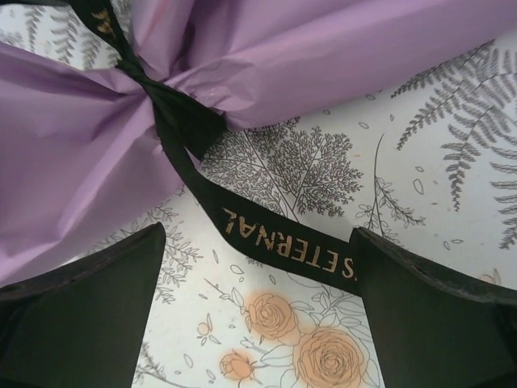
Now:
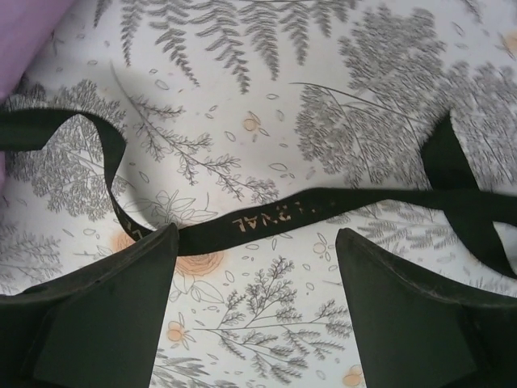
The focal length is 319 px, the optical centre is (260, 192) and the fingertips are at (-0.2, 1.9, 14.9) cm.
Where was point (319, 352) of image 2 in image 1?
out of view
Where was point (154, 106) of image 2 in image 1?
[395, 200]
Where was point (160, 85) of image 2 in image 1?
[416, 185]
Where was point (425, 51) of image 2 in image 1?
out of view
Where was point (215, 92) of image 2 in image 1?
[471, 228]
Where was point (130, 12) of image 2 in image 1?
[436, 105]
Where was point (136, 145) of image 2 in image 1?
[349, 223]
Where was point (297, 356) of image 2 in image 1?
out of view
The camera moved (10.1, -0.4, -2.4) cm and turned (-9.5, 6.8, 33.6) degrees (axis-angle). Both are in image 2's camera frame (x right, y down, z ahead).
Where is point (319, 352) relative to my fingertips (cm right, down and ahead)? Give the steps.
Match in image 1: out of view, so can't triangulate
Estimated depth: about 23.6 cm
Right of the camera = (x - centre x) * depth / focal length = (319 - 260) * 23.6 / 319 = 4.4 cm
Down from the camera = (y - centre y) * depth / focal length = (352 - 192) * 23.6 / 319 = 11.8 cm
Offset = (right, down, depth) - fingertips = (4.4, 11.8, 23.6) - (-0.2, 1.9, 14.9) = (4.6, 9.9, 8.7) cm
Is that point where the fingertips would close? no
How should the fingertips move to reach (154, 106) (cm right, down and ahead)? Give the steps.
Match in image 1: (395, 200)
Lens distortion: small
Corrected for the turn = (395, 200) rotated by (9.5, -6.8, -33.6) degrees = (325, 86)
Disparity in x = 325 - 154 = 171 px
Pixels from centre = 325 - 260 = 65 px
Depth = (focal length * move right - pixels from centre * move ahead) / disparity = (319 * 10.1 - 65 * (-2.4)) / 171 = (3221.9 - (-156)) / 171 = 3377.9 / 171 = 19.8 cm
Right of the camera = (x - centre x) * depth / focal length = (154 - 260) * 19.8 / 319 = -6.6 cm
Down from the camera = (y - centre y) * depth / focal length = (106 - 192) * 19.8 / 319 = -5.3 cm
Offset = (right, down, depth) - fingertips = (-6.6, -5.3, 19.8) - (-0.2, 1.9, 14.9) = (-6.4, -7.2, 4.9) cm
Is that point where the fingertips would close? no
